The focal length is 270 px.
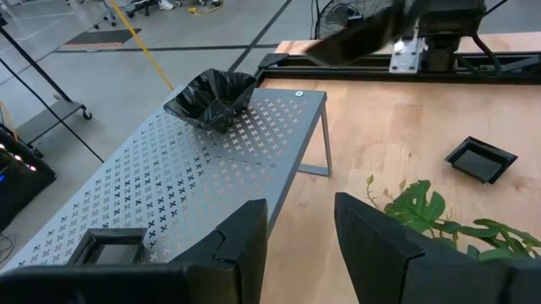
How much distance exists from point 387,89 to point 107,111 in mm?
2538

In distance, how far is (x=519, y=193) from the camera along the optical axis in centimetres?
34.0

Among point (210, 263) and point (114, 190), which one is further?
point (114, 190)

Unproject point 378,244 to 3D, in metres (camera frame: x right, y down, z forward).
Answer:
(0.027, 0.023, 0.070)

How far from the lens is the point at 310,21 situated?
279.5cm

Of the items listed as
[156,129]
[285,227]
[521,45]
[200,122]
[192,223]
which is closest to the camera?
[192,223]

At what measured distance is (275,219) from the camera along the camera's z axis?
229 mm

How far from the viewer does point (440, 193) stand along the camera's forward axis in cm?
36.5

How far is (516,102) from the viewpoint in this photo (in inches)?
17.25

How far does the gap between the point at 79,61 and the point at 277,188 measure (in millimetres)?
4252

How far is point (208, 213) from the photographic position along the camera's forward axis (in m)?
0.240

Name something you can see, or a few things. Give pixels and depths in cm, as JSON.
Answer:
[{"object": "square dish", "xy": [106, 246], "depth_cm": 23.1}]

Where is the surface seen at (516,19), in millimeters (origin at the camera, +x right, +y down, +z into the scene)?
(1785, -998, 1993)

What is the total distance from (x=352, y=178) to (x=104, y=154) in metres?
2.069

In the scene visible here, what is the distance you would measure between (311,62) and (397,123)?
0.883 feet

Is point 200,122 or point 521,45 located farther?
point 521,45

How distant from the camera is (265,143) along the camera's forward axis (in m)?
0.282

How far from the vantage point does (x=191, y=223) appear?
0.237m
